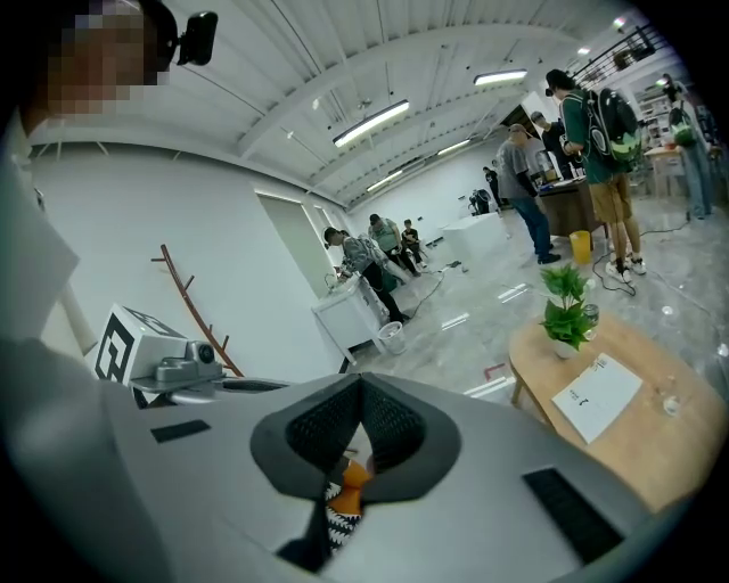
(1) Going by depth from the camera, is the point at (426, 352) the nearer one relative to the point at (463, 256)?
a) No b) Yes
Solution: b
(2) More than 0.2 m between the camera and the point at (354, 391)?
a) Yes b) No
Solution: b
(3) How far away does the point at (466, 304) sit from the point where this was shot?
a) 1.84 m b) 3.73 m c) 0.90 m d) 7.57 m
Solution: a
(4) Given the point at (271, 140) and the point at (224, 319), return the one farther from the camera.
a) the point at (224, 319) b) the point at (271, 140)
Solution: b
